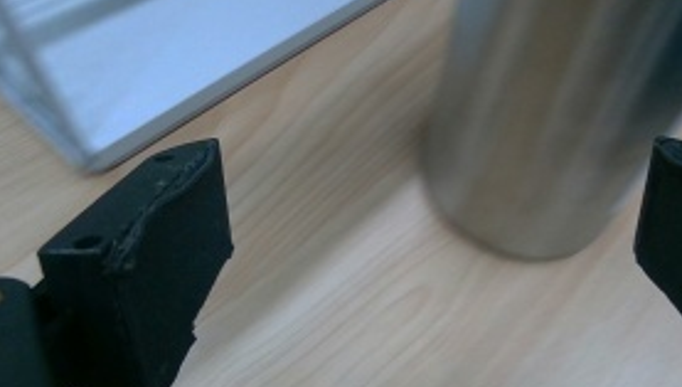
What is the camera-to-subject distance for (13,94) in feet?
0.839

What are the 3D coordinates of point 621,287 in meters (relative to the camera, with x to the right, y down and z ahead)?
(0.114, 0.038, 0.205)

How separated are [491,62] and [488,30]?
0.010 metres

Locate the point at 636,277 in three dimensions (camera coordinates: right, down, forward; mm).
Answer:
(121, 35, 208)

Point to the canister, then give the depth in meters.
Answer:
(567,72), 0.150 meters

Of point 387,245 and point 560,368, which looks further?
point 387,245

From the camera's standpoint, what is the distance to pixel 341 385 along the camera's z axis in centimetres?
18.5

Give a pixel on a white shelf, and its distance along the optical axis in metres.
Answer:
[185, 25], 0.272 metres

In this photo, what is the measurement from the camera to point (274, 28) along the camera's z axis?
273mm

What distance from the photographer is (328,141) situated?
0.248 meters

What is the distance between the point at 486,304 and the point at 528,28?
104 mm

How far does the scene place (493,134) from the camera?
179 millimetres

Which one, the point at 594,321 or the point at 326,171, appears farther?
the point at 326,171

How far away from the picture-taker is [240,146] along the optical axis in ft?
0.805

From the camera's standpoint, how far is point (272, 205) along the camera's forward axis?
0.228 m

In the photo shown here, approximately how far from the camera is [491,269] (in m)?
0.210

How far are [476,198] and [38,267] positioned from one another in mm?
166
